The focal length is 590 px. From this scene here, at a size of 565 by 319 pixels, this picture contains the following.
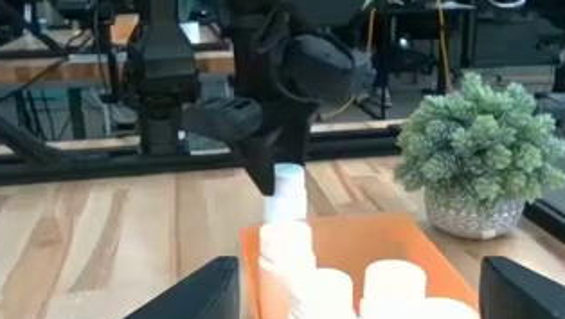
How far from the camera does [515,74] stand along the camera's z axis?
176.16 inches

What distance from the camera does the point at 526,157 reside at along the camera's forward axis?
1.577 feet

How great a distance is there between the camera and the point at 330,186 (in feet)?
2.282

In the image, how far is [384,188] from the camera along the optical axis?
683 millimetres

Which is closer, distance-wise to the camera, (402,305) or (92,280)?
(402,305)

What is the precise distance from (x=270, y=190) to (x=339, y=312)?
8.31 inches

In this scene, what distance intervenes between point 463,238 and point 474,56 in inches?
164.36

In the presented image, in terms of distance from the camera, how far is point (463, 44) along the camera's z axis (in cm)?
426.1

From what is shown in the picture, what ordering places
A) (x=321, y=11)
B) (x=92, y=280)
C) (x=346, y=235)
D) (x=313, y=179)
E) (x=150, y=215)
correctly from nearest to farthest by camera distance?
(x=321, y=11) → (x=346, y=235) → (x=92, y=280) → (x=150, y=215) → (x=313, y=179)

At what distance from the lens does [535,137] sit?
49.4 cm

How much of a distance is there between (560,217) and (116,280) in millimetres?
412

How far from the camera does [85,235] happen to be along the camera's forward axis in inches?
23.15

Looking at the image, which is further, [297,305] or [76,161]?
[76,161]

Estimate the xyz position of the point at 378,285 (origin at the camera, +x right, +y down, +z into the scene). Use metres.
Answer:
(0.057, 0.074, 0.337)

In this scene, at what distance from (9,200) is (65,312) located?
0.278 meters

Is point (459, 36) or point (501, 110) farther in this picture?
point (459, 36)

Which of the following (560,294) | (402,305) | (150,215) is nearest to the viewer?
(560,294)

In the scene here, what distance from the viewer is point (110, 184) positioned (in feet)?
2.372

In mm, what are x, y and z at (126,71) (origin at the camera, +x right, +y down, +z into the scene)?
(-187, -106, 724)

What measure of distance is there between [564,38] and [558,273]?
4418 millimetres

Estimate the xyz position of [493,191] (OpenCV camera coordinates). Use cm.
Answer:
(17.7, 2.7, 47.9)

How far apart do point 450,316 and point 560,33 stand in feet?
15.380

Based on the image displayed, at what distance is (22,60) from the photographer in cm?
155.8
